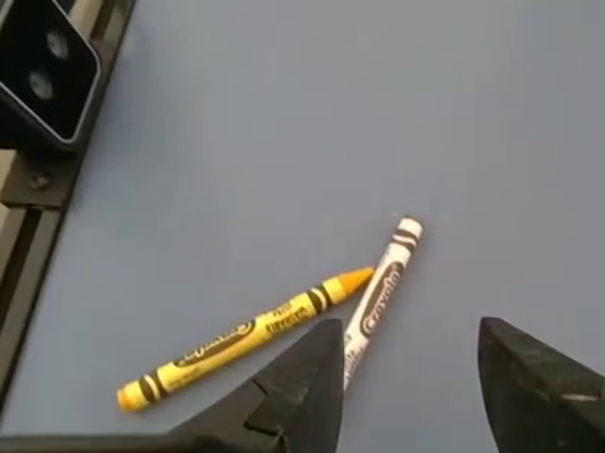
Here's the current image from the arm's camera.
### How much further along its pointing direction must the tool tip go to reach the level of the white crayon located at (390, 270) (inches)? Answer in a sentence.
Depth-wise, along the approach, the white crayon located at (390, 270) lies in front of the fingers by 2.4 inches.

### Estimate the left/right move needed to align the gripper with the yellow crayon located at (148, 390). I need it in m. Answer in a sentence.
Laterally, the yellow crayon located at (148, 390) lies away from the gripper tips by 0.080 metres left.

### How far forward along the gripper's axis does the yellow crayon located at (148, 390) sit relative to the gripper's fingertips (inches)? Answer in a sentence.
Along the tool axis, the yellow crayon located at (148, 390) sits beyond the tool tip by 1.3 inches.

